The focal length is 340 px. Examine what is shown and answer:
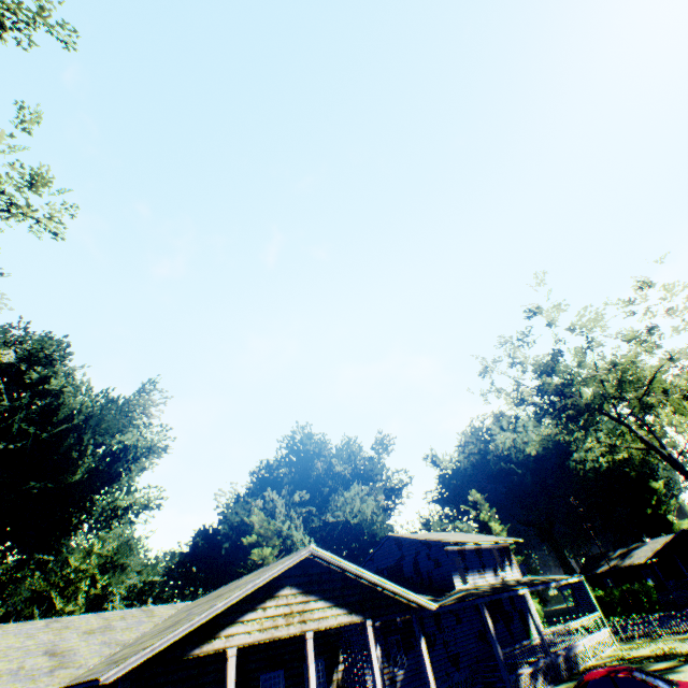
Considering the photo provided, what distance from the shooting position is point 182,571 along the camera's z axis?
4372 centimetres

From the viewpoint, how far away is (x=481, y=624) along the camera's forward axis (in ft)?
82.1

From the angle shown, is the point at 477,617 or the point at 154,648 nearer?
the point at 154,648

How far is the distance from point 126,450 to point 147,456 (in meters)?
2.81

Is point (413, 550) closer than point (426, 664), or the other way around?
point (426, 664)

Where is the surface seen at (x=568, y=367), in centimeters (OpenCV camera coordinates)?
(1711, 176, 2627)

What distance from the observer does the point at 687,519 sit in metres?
60.4

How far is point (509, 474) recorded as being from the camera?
222 feet

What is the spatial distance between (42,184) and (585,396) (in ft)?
117

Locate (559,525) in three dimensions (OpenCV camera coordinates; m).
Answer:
(46.01, 38.67, 73.44)

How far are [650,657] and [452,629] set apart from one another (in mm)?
11265

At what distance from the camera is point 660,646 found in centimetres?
2252

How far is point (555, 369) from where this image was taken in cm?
2633

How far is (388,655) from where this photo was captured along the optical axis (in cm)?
1944

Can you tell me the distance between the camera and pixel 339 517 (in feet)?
136

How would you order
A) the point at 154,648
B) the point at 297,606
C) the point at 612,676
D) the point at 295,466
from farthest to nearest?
the point at 295,466
the point at 612,676
the point at 297,606
the point at 154,648

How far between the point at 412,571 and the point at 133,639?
22396 mm

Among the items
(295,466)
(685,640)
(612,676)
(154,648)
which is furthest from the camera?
(295,466)

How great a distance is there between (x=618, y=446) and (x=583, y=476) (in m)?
42.3

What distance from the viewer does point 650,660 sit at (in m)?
19.9

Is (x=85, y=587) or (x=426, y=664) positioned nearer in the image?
(x=426, y=664)

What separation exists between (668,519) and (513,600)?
172ft

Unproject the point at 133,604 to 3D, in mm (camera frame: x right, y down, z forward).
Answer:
(-37668, 46724, 61656)
